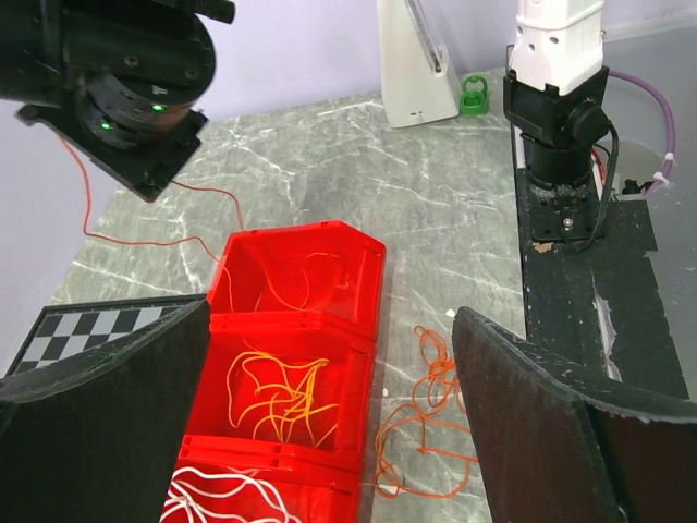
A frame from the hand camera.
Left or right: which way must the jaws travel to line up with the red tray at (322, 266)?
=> left
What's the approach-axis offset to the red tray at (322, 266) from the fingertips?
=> 9.8 inches
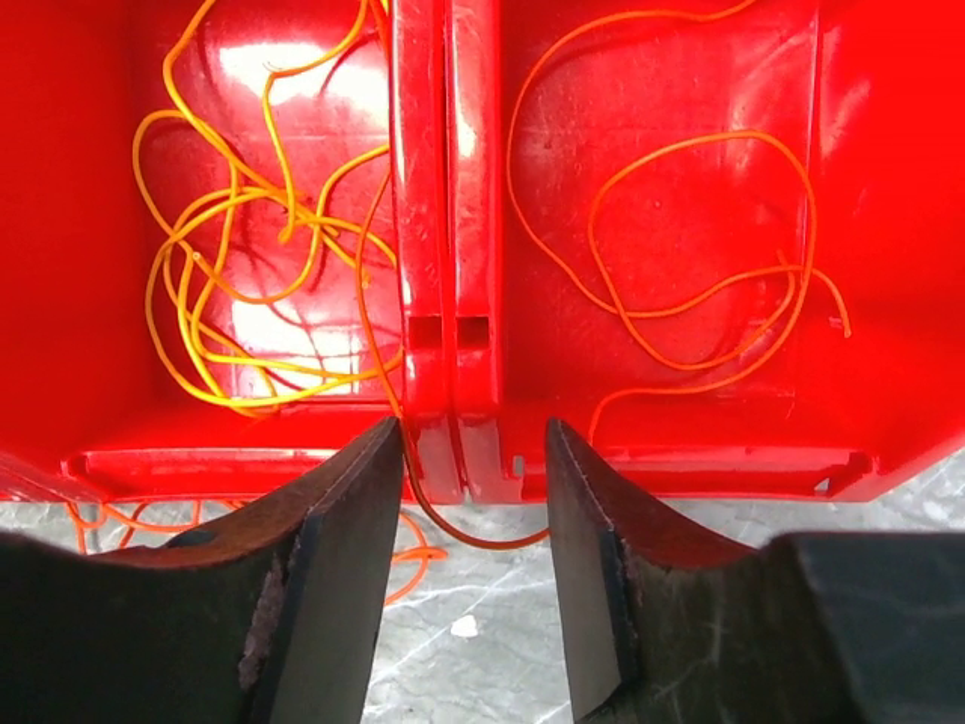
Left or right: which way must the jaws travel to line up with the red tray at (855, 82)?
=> right
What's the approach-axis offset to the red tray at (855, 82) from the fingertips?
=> 3.7 inches
